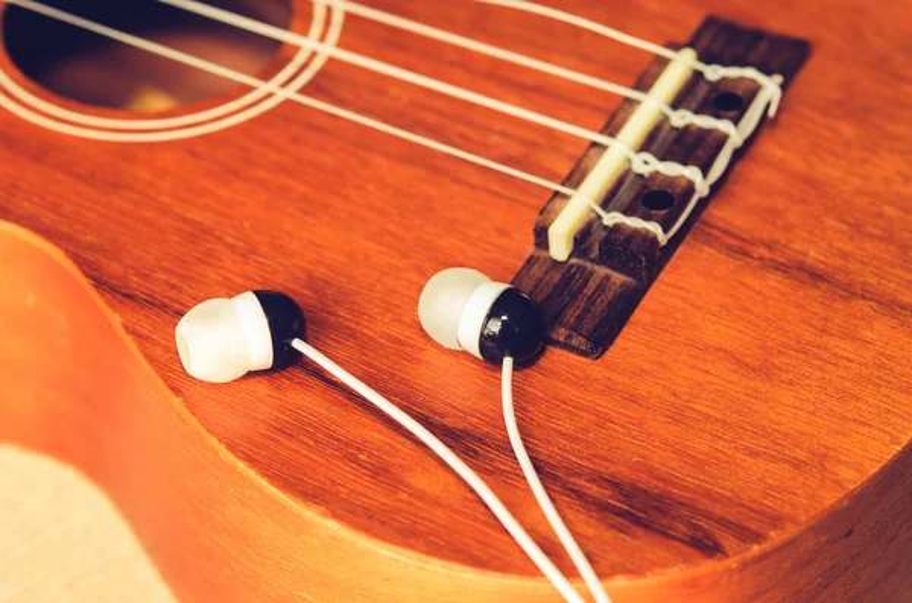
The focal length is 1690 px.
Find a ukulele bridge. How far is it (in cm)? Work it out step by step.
Position in the image: (625, 248)
Opposite edges: (549, 339), (762, 32)
Size in pixels = √((762 − 549)² + (339 − 32)²) = 374 px
True size ≈ 6.6 cm
Distance = focal length × true size / size in pixels = 1690 × 6.6 / 374 = 29.8 cm
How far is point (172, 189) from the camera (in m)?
0.32
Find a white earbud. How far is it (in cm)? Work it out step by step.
Position in the image: (239, 336)
Opposite edges: (178, 351), (303, 319)
Size in pixels = √((303 − 178)² + (351 − 319)²) = 129 px
True size ≈ 2.1 cm
Distance = focal length × true size / size in pixels = 1690 × 2.1 / 129 = 27.5 cm
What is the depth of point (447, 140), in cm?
32.3
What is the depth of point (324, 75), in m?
0.34
